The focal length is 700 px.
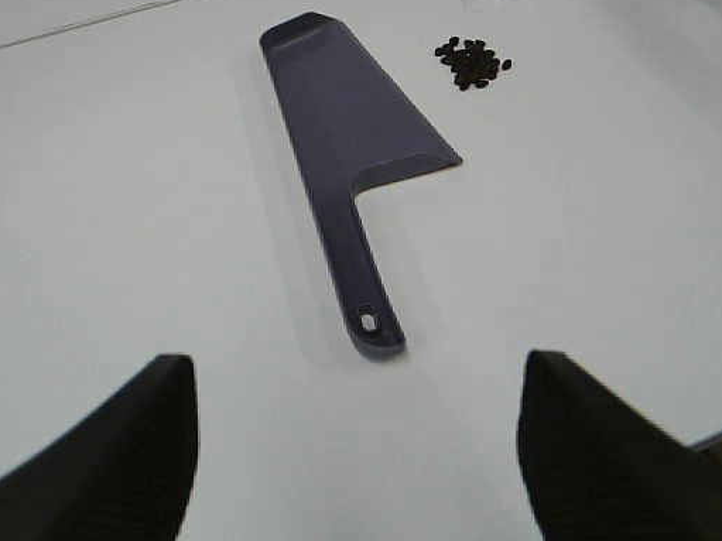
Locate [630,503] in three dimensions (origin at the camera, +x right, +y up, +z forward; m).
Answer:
(0.030, -0.026, 0.082)

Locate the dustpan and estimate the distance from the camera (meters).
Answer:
(352, 139), 0.531 meters

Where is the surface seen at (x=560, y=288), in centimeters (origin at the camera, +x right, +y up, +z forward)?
(12.4, -1.1, 43.8)

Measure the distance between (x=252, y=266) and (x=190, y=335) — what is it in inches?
2.45

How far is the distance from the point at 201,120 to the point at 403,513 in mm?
353

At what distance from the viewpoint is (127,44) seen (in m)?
0.642

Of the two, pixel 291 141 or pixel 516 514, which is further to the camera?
pixel 291 141

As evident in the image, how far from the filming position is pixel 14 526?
7.2 centimetres

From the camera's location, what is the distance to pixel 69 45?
64.8 cm

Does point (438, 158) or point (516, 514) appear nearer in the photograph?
point (516, 514)

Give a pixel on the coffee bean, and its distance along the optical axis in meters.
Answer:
(472,65), 0.578 meters

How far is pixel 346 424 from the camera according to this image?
394 millimetres

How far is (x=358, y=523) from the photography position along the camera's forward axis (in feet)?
1.187

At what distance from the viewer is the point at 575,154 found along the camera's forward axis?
508 millimetres

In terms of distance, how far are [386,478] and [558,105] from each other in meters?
0.324

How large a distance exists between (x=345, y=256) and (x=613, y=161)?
208 millimetres

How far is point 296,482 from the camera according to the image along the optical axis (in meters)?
0.377

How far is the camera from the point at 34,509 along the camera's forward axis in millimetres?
75

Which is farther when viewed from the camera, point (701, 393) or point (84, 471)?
point (701, 393)
